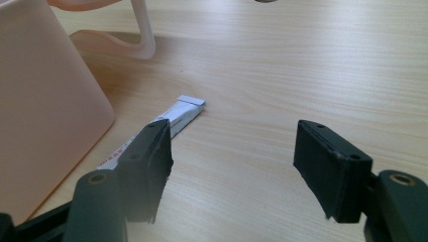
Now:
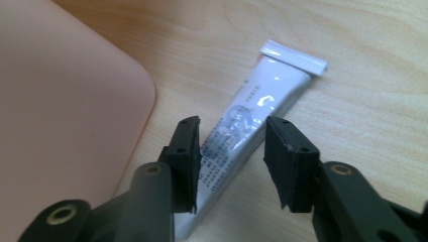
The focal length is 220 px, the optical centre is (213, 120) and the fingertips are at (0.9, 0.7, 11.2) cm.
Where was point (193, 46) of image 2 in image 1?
[141, 100]
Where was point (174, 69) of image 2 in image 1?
[128, 110]
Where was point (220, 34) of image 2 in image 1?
[157, 94]
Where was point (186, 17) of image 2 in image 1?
[140, 88]
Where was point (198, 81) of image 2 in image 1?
[140, 114]
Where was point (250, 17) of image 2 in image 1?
[174, 88]
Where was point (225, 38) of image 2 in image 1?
[159, 96]
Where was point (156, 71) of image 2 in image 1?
[117, 111]
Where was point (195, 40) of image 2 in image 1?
[143, 97]
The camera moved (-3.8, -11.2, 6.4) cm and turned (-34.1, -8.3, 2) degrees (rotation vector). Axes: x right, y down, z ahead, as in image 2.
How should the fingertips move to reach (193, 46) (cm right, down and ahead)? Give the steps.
In image 1: (141, 100)
Lens distortion: small
Without the rotation = (141, 100) rotated by (34.1, 8.3, -2) degrees = (158, -52)
Disparity in y = -52 - 46 = -98 px
Pixels from centre = -52 - 120 = -172 px
Depth = (focal length × move down - pixels from centre × move ahead) / disparity = (220 × (-11.2) - (-172) × 6.4) / (-98) = (-2464 - (-1100.8)) / (-98) = -1363.2 / (-98) = 13.9 cm
Right of the camera = (x - centre x) × depth / focal length = (193 - 213) × 13.9 / 220 = -1.3 cm
Down from the camera = (y - centre y) × depth / focal length = (46 - 120) × 13.9 / 220 = -4.7 cm
From the fingertips = (right, down, depth) - fingertips = (-1.3, -4.7, 13.9) - (0.9, 0.7, 11.2) = (-2.2, -5.4, 2.7) cm
Between the fingers? no
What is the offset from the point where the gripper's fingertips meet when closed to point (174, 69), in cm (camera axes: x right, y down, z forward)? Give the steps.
In image 1: (128, 110)
Lens distortion: small
Without the rotation = (128, 110) rotated by (34.1, 8.3, -2) degrees = (146, -36)
Disparity in y = -36 - 69 = -105 px
Pixels from centre = -36 - 120 = -156 px
Depth = (focal length × move down - pixels from centre × move ahead) / disparity = (220 × (-11.2) - (-156) × 6.4) / (-105) = (-2464 - (-998.4)) / (-105) = -1465.6 / (-105) = 14.0 cm
Right of the camera = (x - centre x) × depth / focal length = (174 - 213) × 14.0 / 220 = -2.5 cm
Down from the camera = (y - centre y) × depth / focal length = (69 - 120) × 14.0 / 220 = -3.2 cm
From the fingertips = (right, down, depth) - fingertips = (-2.5, -3.2, 14.0) - (0.9, 0.7, 11.2) = (-3.4, -3.9, 2.8) cm
Between the fingers? no
